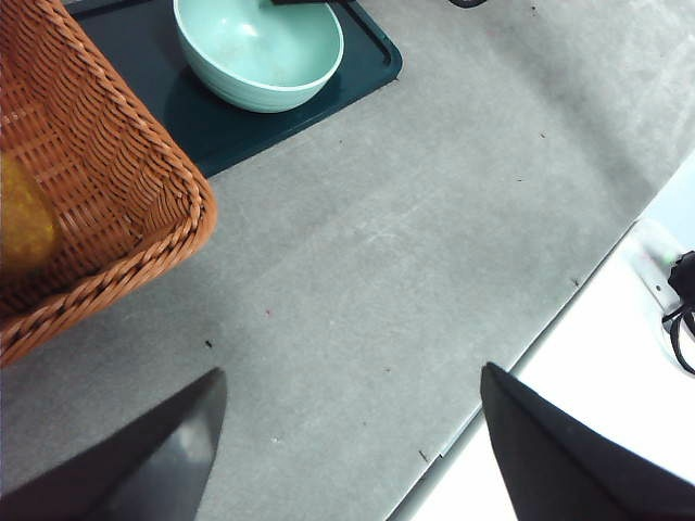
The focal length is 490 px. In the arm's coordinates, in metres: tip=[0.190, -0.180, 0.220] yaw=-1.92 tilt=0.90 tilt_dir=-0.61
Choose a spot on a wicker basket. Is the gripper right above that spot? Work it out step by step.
Wicker basket: pixel (136, 208)
Where the gripper would land: (253, 468)
Error right in the picture ≈ -0.089 m
Error up in the picture ≈ 0.141 m
Picture right, in the arm's axes = (cos(yaw), sin(yaw)) = (cos(-1.92), sin(-1.92)) = (-0.342, -0.940)
Picture up, in the arm's axes = (-sin(yaw), cos(yaw)) = (0.940, -0.342)
Move = error right * picture right + error up * picture up = -0.089 * (-0.342, -0.940) + 0.141 * (0.940, -0.342) = (0.163, 0.035) m
Goal = tip + move = (0.190, -0.180) + (0.163, 0.035) = (0.353, -0.145) m
Distance to move = sqrt(0.163^2 + 0.035^2) = 0.167 m
Lined up (within 0.02 m)? 0.167 >= 0.02, so no
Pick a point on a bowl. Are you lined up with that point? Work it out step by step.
Bowl: pixel (264, 54)
Where the gripper would land: (253, 468)
Error right in the picture ≈ -0.024 m (as if seen from straight overhead; perspective puts the point's pixel right of the landing spot)
Error up in the picture ≈ 0.313 m
Picture right, in the arm's axes = (cos(yaw), sin(yaw)) = (cos(-1.92), sin(-1.92)) = (-0.342, -0.940)
Picture up, in the arm's axes = (-sin(yaw), cos(yaw)) = (0.940, -0.342)
Move = error right * picture right + error up * picture up = -0.024 * (-0.342, -0.940) + 0.313 * (0.940, -0.342) = (0.302, -0.084) m
Goal = tip + move = (0.190, -0.180) + (0.302, -0.084) = (0.492, -0.264) m
Distance to move = sqrt(0.302^2 + (-0.084)^2) = 0.313 m
Lined up (within 0.02 m)? 0.313 >= 0.02, so no
